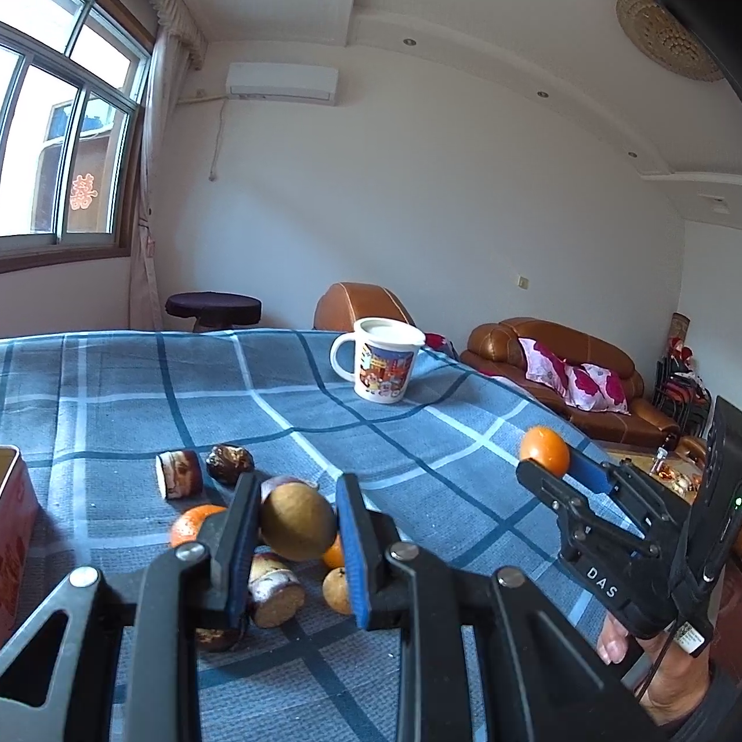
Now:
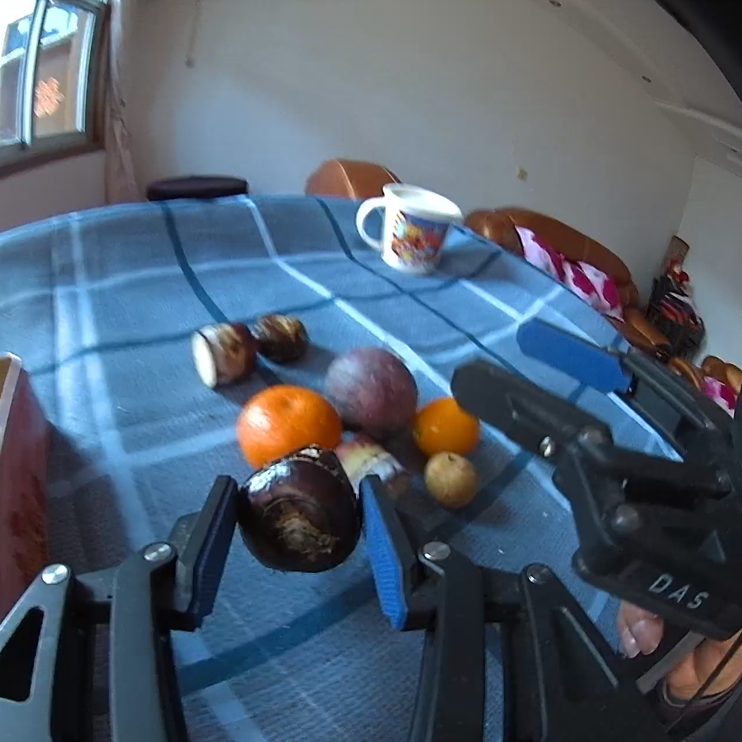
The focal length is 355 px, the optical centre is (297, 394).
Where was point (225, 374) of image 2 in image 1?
[174, 490]
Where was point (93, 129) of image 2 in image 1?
[121, 234]
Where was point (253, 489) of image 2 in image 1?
hidden
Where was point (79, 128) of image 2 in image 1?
[108, 230]
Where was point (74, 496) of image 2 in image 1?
[46, 559]
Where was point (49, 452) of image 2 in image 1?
[34, 525]
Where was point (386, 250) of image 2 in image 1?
[356, 381]
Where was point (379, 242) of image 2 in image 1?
[351, 374]
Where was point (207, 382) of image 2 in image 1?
[163, 495]
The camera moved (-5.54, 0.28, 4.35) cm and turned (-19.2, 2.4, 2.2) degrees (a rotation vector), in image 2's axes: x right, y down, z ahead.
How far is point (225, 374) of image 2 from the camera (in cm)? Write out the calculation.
Same point in image 1: (174, 490)
Lens distortion: too large to triangulate
Estimated depth ≈ 20.2 cm
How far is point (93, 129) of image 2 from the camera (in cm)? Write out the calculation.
Same point in image 1: (121, 234)
Lens distortion: too large to triangulate
Estimated depth ≈ 140.7 cm
